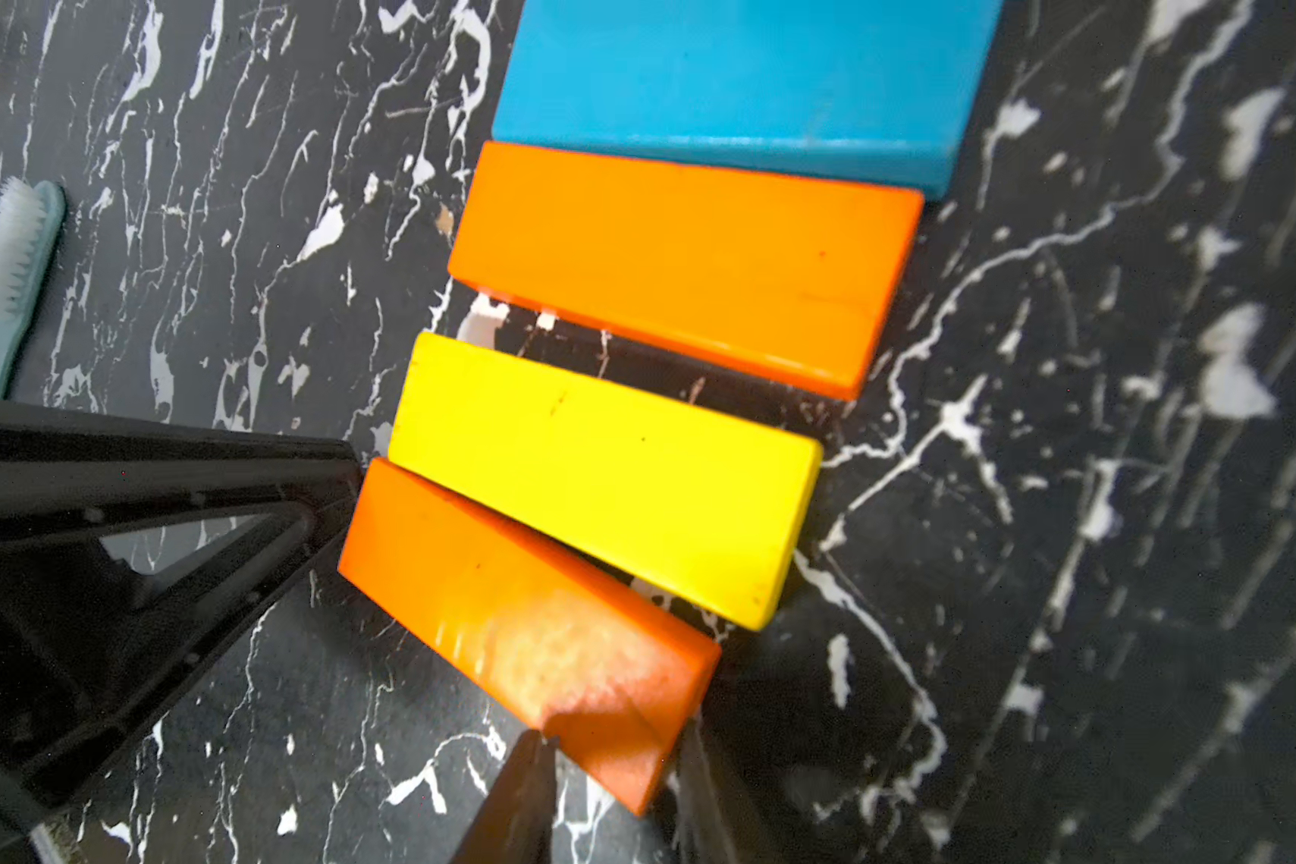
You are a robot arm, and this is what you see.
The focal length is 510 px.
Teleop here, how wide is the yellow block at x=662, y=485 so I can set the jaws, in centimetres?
roughly 2.8 centimetres
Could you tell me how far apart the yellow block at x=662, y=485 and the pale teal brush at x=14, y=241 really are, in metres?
Estimated: 0.346 metres.
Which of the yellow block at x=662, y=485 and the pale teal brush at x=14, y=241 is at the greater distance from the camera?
I think the pale teal brush.
